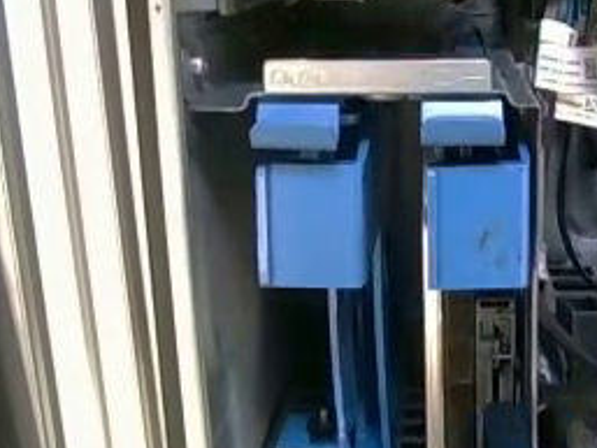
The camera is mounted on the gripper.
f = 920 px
The disk at [479, 282] is at a depth of nineteen centimetres.
Along the camera's viewing axis, the spot at [231, 265] is twenty-one centimetres out.
As the crow flies, the disk at [479, 282] to the spot at [231, 265] is six centimetres.
From the viewpoint of this photo, the spot at [574, 45] is twenty-five centimetres away.
Looking at the spot at [128, 226] and the spot at [384, 168], what sits nearer the lens is the spot at [384, 168].
The depth of the spot at [335, 335] is twenty-two centimetres.
The camera's distance to the spot at [56, 256] comes out to thirty-eight centimetres.
Relative to the camera, the spot at [196, 56] sits at a depth of eighteen centimetres.
